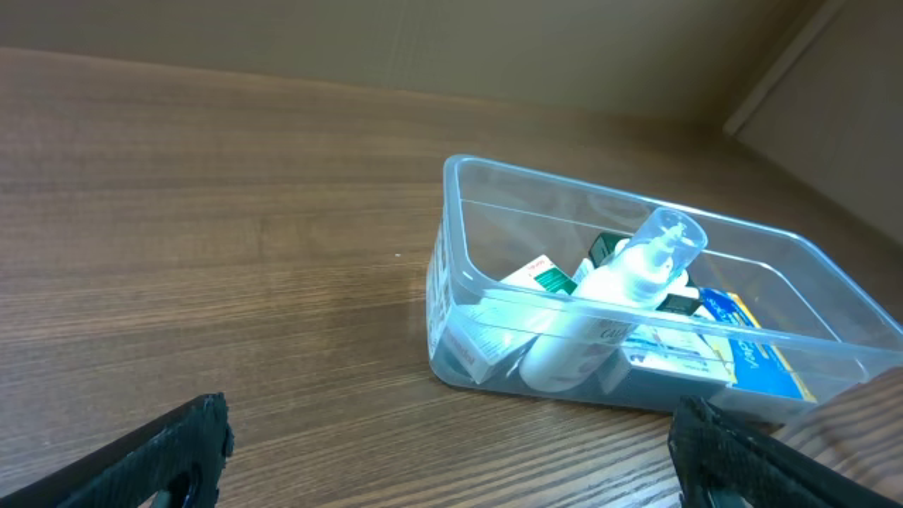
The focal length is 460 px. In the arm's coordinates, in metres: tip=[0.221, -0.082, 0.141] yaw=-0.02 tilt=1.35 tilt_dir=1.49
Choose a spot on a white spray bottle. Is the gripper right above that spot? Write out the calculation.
White spray bottle: pixel (607, 295)
Spot straight below the gripper: below the picture
Offset right in the picture ≈ 0.110 m
Offset up in the picture ≈ 0.135 m
Picture right, in the arm's axes = (cos(yaw), sin(yaw)) = (cos(-0.02), sin(-0.02)) = (1.000, -0.020)
Picture up, in the arm's axes = (-sin(yaw), cos(yaw)) = (0.020, 1.000)
Move = offset right × picture right + offset up × picture up = 0.110 × (1.000, -0.020) + 0.135 × (0.020, 1.000) = (0.113, 0.133) m
New position = tip + move = (0.221, -0.082) + (0.113, 0.133) = (0.334, 0.051) m
Length of the move = √(0.113² + 0.133²) = 0.175 m
Lined up (within 0.02 m)? 0.175 ≥ 0.02, so no
